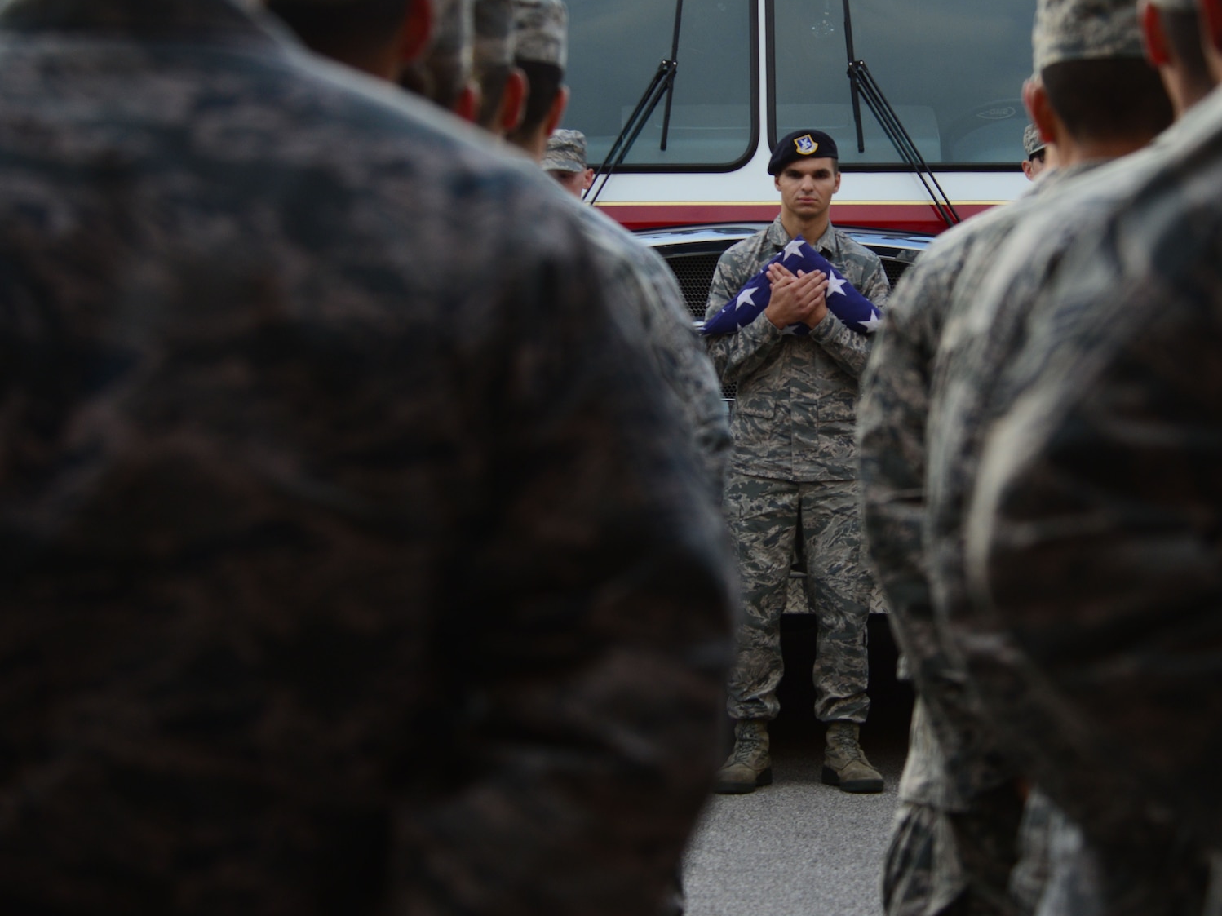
How far from the camera would you say the camouflage uniform jacket seen at x=961, y=444 is? -> ~3.76 meters
How long is the camouflage uniform jacket seen at x=961, y=444 at its longest point? -> ~0.74 meters
